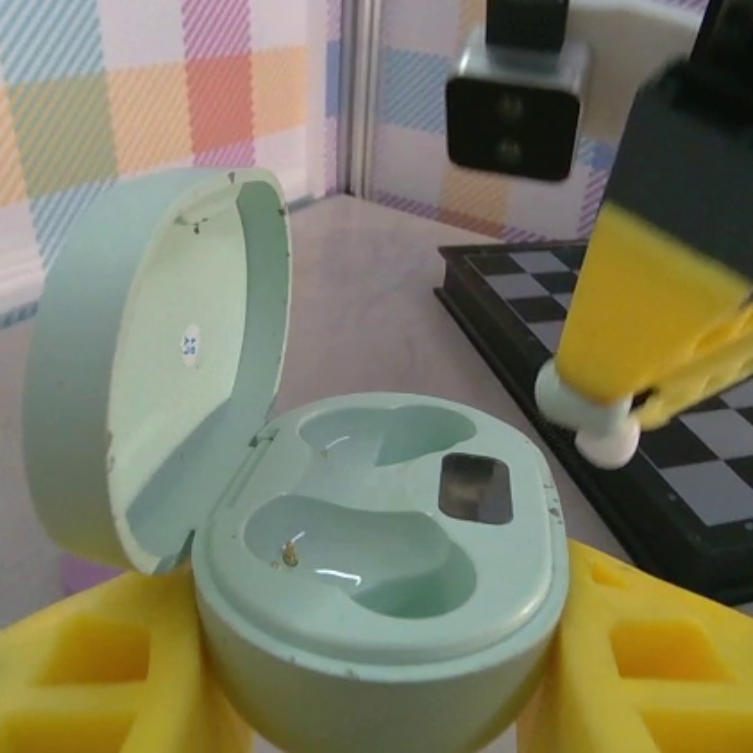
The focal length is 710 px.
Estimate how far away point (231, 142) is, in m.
0.725
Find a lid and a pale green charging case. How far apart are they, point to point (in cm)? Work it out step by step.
Lid: pixel (156, 360), depth ≈ 8.1 cm
Pale green charging case: pixel (374, 539), depth ≈ 7.4 cm
Offset in the image plane ≈ 3.1 cm
Depth offset = 8.1 - 7.4 = 0.7 cm
Straight-line distance = √(offset in the image plane² + depth offset²) = √(3.1² + 0.7²) = 3.2 cm
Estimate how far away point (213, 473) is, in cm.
9.1
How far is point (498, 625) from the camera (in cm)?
6.2
